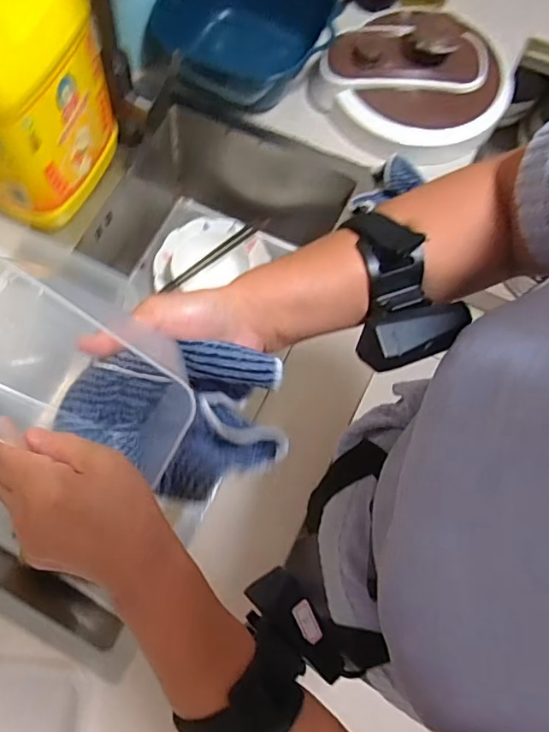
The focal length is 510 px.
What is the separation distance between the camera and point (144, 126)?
72.0cm

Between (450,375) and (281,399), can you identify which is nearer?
(450,375)

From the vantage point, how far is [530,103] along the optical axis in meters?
1.211

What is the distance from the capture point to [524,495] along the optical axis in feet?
0.773

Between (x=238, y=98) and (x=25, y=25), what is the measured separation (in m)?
0.372

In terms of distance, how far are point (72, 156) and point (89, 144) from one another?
42 millimetres

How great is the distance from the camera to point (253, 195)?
977 mm

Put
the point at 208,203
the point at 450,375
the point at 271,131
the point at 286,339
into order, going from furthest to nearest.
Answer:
the point at 208,203 > the point at 271,131 > the point at 286,339 > the point at 450,375

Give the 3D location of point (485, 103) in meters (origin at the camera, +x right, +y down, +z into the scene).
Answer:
(0.275, -0.356, 0.815)

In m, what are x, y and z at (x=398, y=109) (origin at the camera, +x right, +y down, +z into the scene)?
(0.161, -0.363, 0.823)

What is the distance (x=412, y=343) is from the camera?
34.8cm

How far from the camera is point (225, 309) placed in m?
0.333

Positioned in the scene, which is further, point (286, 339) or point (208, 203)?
point (208, 203)

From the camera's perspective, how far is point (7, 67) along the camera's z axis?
0.496 meters

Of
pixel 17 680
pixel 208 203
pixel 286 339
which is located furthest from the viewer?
pixel 208 203

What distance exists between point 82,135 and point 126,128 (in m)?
0.136

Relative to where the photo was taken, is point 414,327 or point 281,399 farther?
point 281,399

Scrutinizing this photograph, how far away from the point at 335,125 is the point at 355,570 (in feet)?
2.123

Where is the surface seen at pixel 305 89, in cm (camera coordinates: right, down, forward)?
(3.0, -41.2, 84.0)

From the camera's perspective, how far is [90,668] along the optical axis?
1.644 ft

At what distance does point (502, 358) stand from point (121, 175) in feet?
2.147

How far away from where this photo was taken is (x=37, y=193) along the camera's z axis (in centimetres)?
64.1

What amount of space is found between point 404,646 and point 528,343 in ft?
0.554
